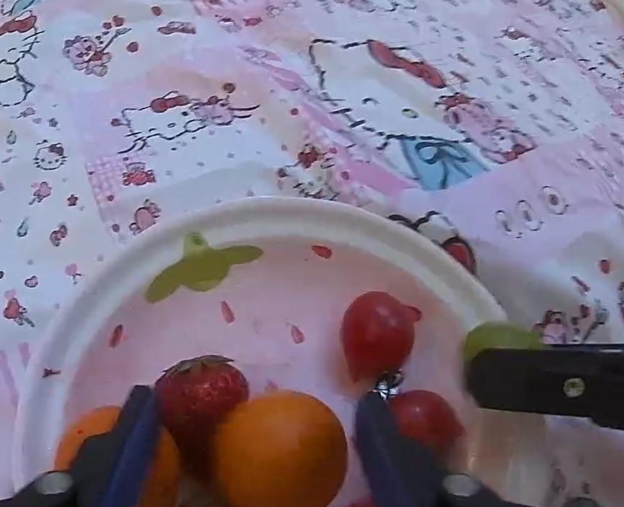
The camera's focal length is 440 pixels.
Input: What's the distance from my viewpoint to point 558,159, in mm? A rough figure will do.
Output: 247
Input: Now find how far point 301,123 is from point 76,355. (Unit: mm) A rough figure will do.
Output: 153
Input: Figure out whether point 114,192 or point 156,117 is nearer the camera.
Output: point 114,192
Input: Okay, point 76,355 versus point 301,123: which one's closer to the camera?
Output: point 76,355
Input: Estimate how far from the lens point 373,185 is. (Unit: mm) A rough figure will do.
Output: 199
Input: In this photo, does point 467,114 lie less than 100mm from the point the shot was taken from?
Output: nope
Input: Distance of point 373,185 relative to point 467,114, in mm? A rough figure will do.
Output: 107
